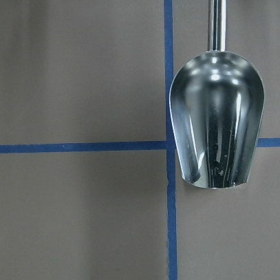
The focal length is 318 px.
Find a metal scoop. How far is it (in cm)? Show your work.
Position in the image: (217, 116)
Edges: (178, 71), (256, 71)
Size in the image = 256 - 178 = 78 px
Real size ≈ 7.8 cm
Depth = focal length × real size / size in the image = 318 × 7.8 / 78 = 31.8 cm
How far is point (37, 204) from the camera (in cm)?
37.4
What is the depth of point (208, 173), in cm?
34.2
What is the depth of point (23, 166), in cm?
38.0
